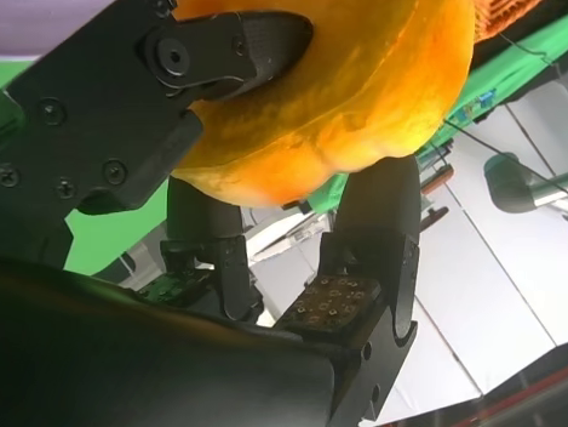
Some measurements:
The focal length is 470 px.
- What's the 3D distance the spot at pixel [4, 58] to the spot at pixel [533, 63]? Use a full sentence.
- The spot at pixel [4, 58] and the spot at pixel [533, 63] are 0.9 meters apart.
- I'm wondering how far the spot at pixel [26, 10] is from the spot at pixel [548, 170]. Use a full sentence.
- A straight line from the spot at pixel [548, 170] to the spot at pixel [26, 10] would be 1.8 meters long.
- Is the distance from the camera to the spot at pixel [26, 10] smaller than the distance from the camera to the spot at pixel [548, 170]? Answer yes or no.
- Yes
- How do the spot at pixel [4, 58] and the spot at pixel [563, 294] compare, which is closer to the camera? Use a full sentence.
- Depth-wise, of the spot at pixel [4, 58] and the spot at pixel [563, 294], the nearer is the spot at pixel [4, 58].
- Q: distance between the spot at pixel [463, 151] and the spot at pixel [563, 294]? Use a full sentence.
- The real-world distance between the spot at pixel [463, 151] and the spot at pixel [563, 294] is approximately 0.7 meters.
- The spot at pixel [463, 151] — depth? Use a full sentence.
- Along the camera's viewing axis, the spot at pixel [463, 151] is 1.8 meters out.
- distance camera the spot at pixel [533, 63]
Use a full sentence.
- The camera is separated from the spot at pixel [533, 63] by 0.8 meters.
